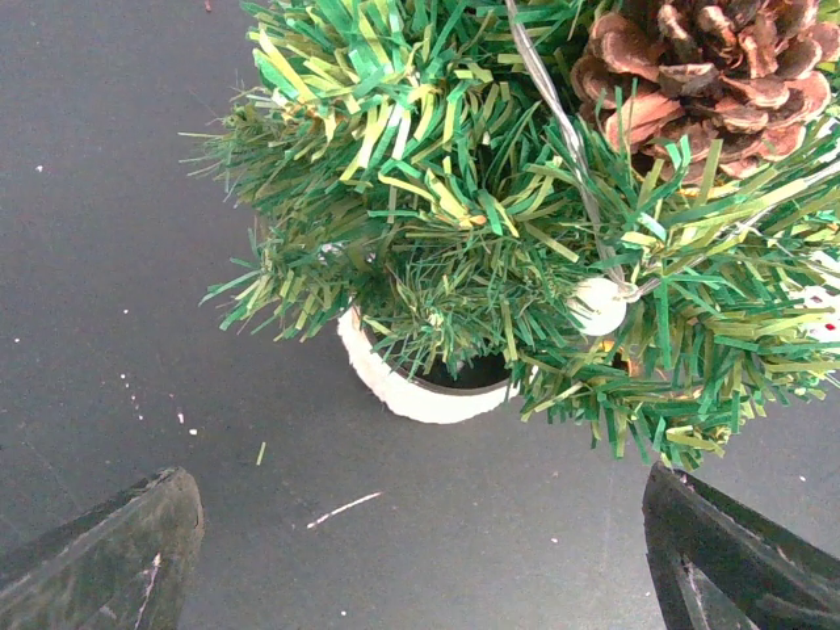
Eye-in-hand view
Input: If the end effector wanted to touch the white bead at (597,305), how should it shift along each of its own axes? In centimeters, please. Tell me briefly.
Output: 4.3 centimetres right, 1.8 centimetres up and 4.7 centimetres forward.
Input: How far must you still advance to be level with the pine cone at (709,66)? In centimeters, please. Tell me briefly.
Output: The pine cone at (709,66) is 1.7 centimetres ahead.
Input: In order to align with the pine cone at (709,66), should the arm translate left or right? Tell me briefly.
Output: Right, that's it.
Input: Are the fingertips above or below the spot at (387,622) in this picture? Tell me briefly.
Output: In the picture, the fingertips are above the spot at (387,622).
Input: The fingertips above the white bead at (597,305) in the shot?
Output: No.
